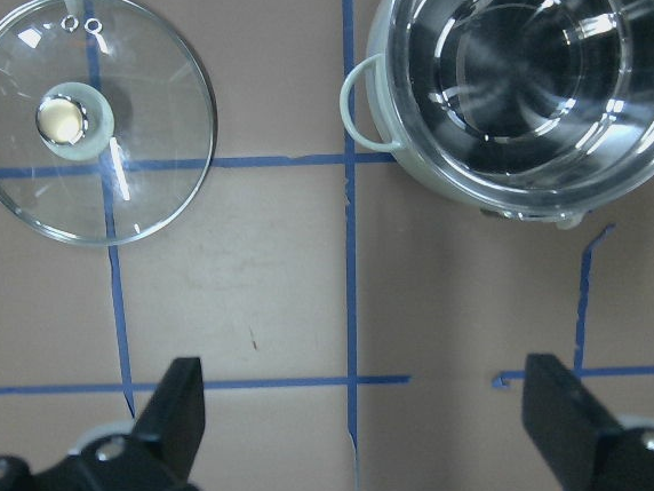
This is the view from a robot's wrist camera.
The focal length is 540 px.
lens-to-surface at [553, 451] distance ... 12.7 cm
the surface at [62, 110] depth from viewpoint ... 43.7 cm
the surface at [117, 467] range from camera ... 9.4 cm
the surface at [224, 268] distance from viewpoint ... 54.1 cm
camera depth of the surface at [460, 278] ... 54.6 cm
depth at the surface at [288, 489] ... 59.4 cm
